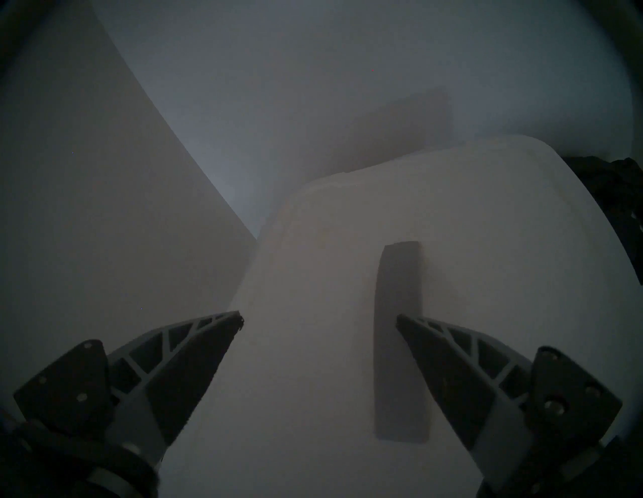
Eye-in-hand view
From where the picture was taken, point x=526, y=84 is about 32.4 cm away.
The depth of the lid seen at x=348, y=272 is 19.5 cm.
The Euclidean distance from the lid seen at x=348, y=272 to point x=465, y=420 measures 13.6 cm.
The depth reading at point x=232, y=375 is 17.1 cm.
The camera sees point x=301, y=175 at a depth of 49.4 cm.
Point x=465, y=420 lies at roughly 6.4 cm from the camera.
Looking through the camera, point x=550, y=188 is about 16.5 cm away.
